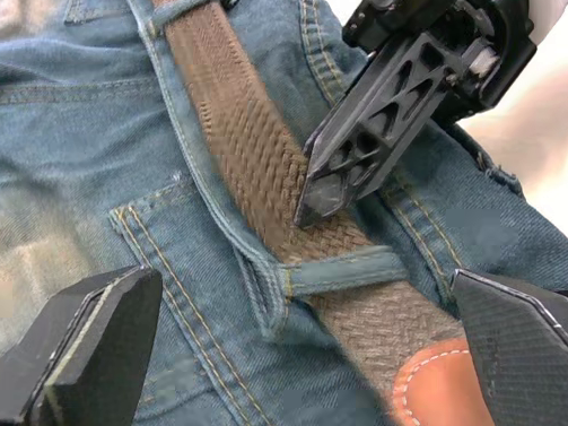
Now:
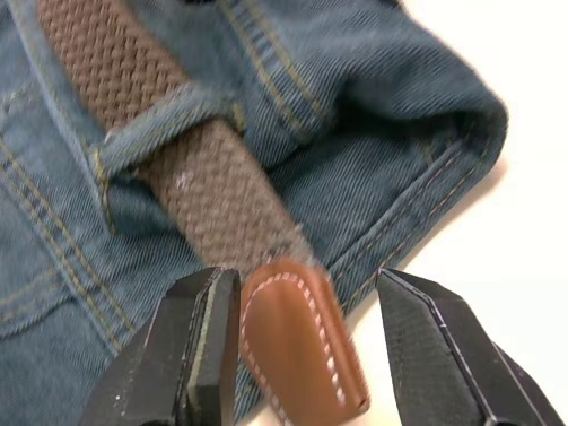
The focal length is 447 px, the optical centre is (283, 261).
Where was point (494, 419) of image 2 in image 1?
on the gripper
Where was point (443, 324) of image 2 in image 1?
on the gripper
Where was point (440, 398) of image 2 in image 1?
on the gripper
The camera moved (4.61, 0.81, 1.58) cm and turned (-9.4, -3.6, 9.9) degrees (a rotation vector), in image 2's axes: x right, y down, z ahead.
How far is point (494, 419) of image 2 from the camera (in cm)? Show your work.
Match in image 1: it moves with the camera, so can't triangulate
Estimated depth ≈ 5.7 cm
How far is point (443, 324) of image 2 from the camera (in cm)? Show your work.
Match in image 1: it moves with the camera, so can't triangulate
Estimated depth ≈ 7.0 cm
